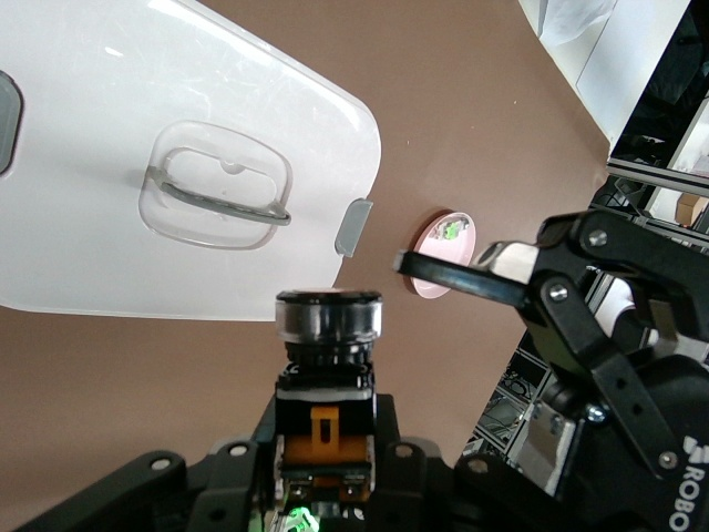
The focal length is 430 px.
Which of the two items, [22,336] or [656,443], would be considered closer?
[656,443]

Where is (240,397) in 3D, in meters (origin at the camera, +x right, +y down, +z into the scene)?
(-0.181, 0.196, 0.663)

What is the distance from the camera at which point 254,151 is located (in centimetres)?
35.5

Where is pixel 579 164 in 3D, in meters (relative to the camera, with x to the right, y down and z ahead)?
(0.579, -0.277, 1.112)

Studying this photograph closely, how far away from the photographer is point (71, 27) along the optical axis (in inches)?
9.75

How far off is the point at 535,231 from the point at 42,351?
3.407ft

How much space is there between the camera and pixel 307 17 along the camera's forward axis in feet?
1.612

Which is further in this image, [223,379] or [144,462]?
[223,379]

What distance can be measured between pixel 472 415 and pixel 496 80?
3.221 ft

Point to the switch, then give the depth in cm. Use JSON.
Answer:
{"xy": [326, 371], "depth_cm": 13.5}

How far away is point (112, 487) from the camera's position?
10.1 cm

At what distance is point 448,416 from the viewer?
47.85 inches

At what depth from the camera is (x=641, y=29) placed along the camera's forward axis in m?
1.048

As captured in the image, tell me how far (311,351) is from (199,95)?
25.2 cm

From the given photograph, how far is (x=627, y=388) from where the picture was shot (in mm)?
133

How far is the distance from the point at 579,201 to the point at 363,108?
3.293ft

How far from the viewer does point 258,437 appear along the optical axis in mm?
128

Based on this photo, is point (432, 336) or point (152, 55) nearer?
point (152, 55)
